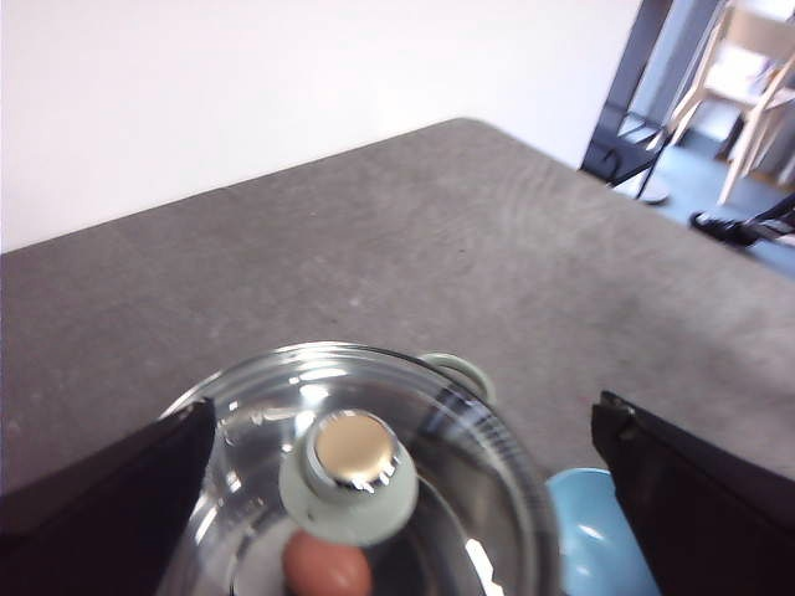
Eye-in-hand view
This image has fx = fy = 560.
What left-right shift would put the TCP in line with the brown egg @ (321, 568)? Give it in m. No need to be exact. left 0.05 meters
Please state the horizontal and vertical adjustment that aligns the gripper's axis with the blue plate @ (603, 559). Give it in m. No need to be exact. right 0.15 meters / down 0.27 meters
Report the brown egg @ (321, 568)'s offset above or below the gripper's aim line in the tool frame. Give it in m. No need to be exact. down 0.21 meters
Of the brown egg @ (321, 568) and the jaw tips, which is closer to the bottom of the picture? the brown egg @ (321, 568)
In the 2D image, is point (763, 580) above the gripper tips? no
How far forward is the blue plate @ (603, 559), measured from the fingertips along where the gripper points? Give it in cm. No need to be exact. 23 centimeters
